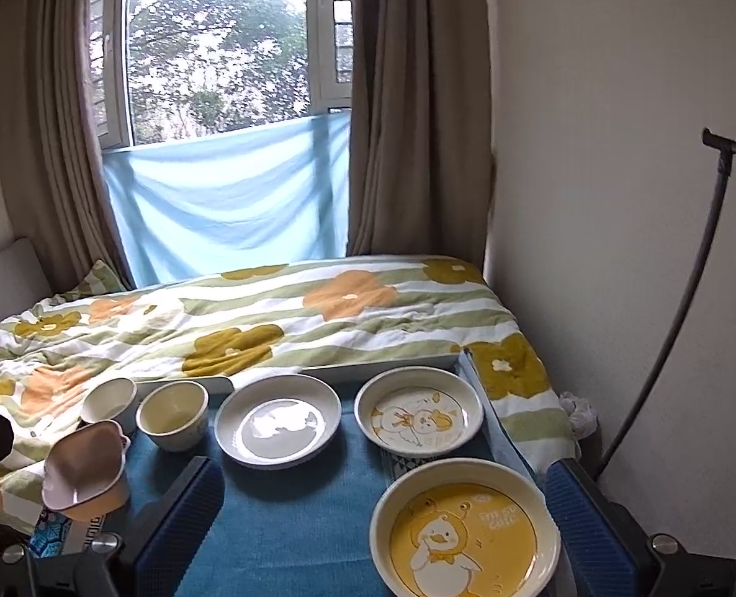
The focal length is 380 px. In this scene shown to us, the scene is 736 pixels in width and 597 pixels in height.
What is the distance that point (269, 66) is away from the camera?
1424mm

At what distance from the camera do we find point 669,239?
0.575 metres

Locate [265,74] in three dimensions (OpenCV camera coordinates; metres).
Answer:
(-0.451, -1.010, 1.438)

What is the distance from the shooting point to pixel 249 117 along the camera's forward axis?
151.8 centimetres

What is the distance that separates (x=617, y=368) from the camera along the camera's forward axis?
771mm

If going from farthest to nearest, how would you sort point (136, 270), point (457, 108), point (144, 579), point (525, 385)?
point (136, 270) > point (457, 108) > point (525, 385) > point (144, 579)

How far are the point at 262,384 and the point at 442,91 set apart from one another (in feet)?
4.267

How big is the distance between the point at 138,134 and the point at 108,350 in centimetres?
106.1

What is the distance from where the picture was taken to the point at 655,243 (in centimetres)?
62.3

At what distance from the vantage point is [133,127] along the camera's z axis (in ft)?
4.694

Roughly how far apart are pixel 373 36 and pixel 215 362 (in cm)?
130.5

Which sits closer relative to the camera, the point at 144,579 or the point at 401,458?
the point at 144,579

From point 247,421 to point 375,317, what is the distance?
646 millimetres

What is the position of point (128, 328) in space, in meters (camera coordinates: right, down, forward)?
(-0.840, 0.075, 1.148)

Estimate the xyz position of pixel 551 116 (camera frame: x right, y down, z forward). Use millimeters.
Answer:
(542, -575, 972)

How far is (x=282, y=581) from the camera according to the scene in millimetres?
318

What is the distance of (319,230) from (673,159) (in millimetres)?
1475

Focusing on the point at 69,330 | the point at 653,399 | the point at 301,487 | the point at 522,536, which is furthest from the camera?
the point at 69,330

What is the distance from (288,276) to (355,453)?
0.992m

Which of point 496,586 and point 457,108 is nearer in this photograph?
point 496,586

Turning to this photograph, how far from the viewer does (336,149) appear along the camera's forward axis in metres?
1.605

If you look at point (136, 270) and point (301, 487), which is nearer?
point (301, 487)

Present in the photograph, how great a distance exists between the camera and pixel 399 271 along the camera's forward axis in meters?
1.388
